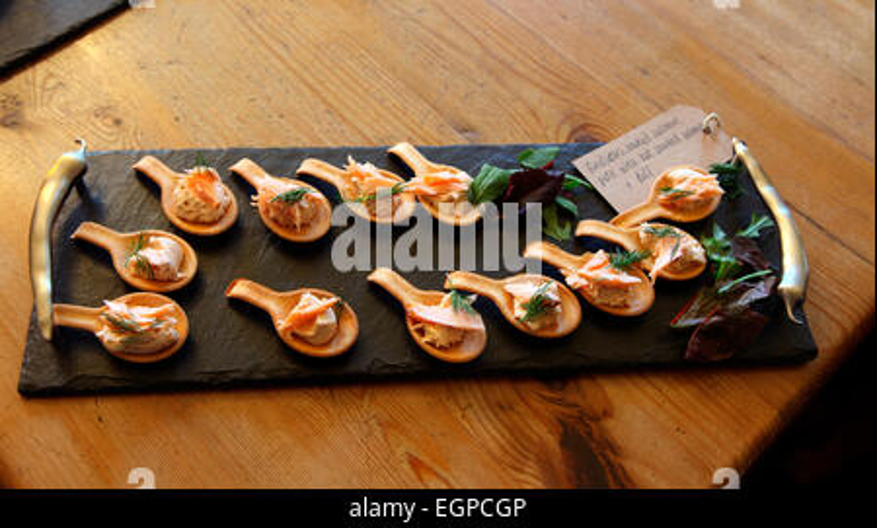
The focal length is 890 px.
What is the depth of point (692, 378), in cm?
63.8
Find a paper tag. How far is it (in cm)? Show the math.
Position in the image: (651, 154)
Edges: (589, 180), (720, 127)
Size in pixels = √((720 - 589)² + (180 - 127)²) = 141 px
Actual size ≈ 11.6 cm
Distance = focal length × actual size / size in pixels = 890 × 11.6 / 141 = 73.2 cm
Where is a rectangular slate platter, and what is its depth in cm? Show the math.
Position in the image: (289, 267)
Edges: (55, 279), (809, 332)
Size in pixels = √((809 - 55)² + (332 - 279)²) = 756 px
Actual size ≈ 54.3 cm
Distance = focal length × actual size / size in pixels = 890 × 54.3 / 756 = 63.9 cm
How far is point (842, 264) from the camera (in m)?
0.71
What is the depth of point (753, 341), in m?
0.65
